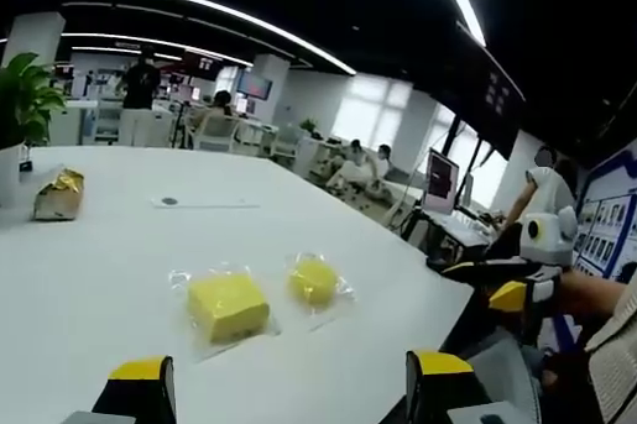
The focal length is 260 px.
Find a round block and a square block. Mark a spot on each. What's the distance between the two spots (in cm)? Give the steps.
Round block: pixel (314, 281), depth: about 41.4 cm
Square block: pixel (226, 307), depth: about 29.3 cm
Gap across the image: about 11.3 cm
Depth gap = 41.4 - 29.3 = 12.1 cm
Straight-line distance = sqrt(gap across the image^2 + depth gap^2) = sqrt(11.3^2 + 12.1^2) = 16.6 cm
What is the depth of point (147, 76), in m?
2.085
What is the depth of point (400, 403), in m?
0.270
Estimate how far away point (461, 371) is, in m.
0.065
